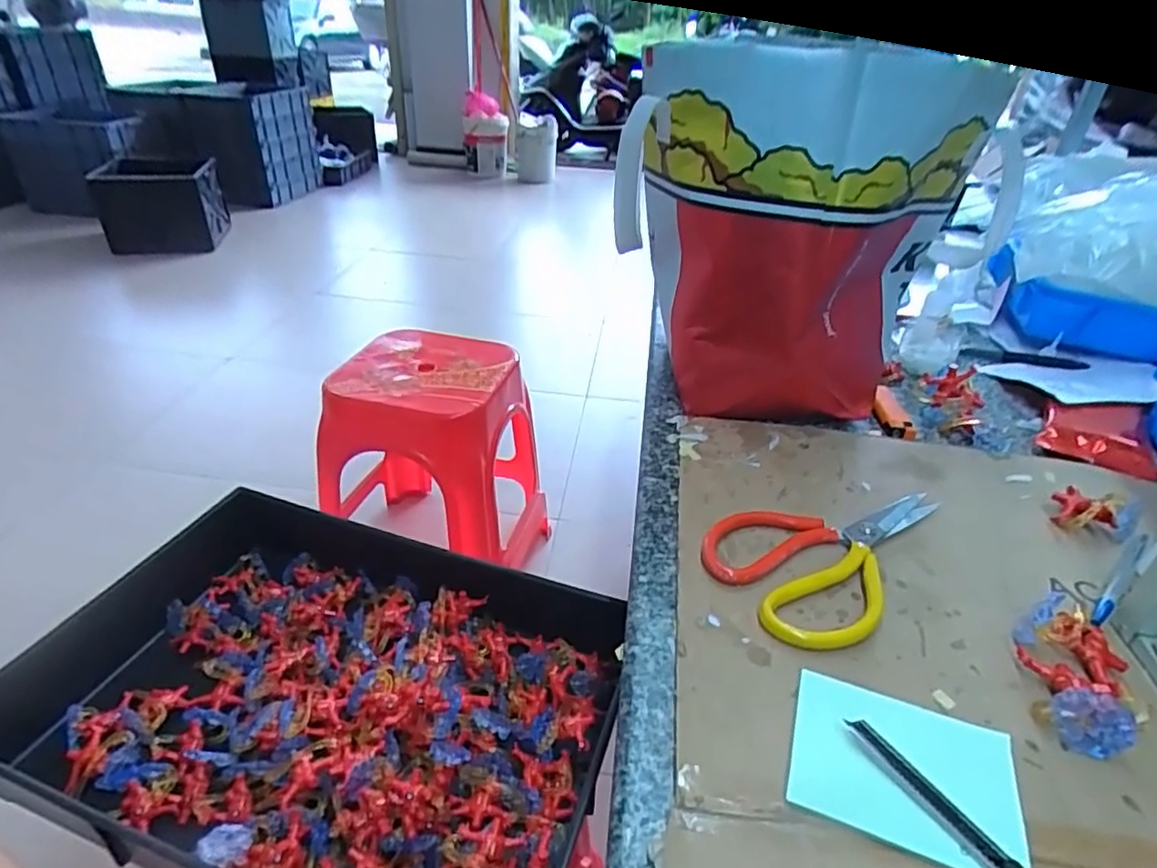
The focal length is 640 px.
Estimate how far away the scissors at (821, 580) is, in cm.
42.5
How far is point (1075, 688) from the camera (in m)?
0.327
